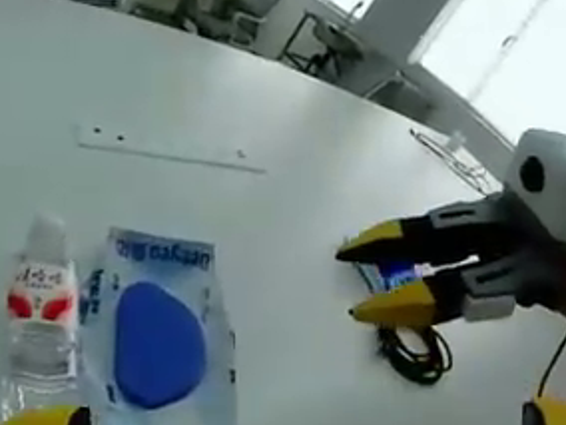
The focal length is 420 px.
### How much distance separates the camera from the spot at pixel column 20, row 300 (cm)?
Around 22.1 cm.

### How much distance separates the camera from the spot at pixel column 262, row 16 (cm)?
Around 297.0 cm.

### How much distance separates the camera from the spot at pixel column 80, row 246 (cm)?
Around 34.7 cm.

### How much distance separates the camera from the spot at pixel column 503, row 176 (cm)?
Around 227.7 cm.

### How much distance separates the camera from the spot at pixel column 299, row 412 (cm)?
Around 33.3 cm.

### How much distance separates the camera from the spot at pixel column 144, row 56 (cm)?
Around 75.5 cm.

